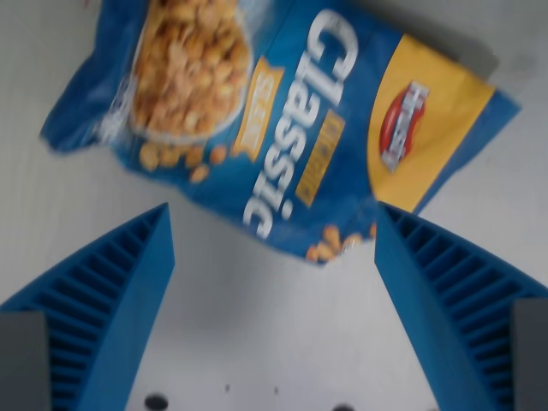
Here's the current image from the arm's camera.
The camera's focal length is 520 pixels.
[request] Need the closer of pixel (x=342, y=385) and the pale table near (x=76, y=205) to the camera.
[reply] pale table near (x=76, y=205)
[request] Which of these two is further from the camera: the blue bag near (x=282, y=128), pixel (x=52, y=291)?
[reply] blue bag near (x=282, y=128)
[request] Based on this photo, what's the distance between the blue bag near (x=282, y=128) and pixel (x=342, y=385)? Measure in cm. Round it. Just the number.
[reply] 20
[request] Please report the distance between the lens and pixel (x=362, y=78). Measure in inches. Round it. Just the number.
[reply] 11
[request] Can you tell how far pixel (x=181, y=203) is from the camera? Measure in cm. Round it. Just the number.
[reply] 33
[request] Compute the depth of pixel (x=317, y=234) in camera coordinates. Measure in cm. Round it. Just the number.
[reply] 30
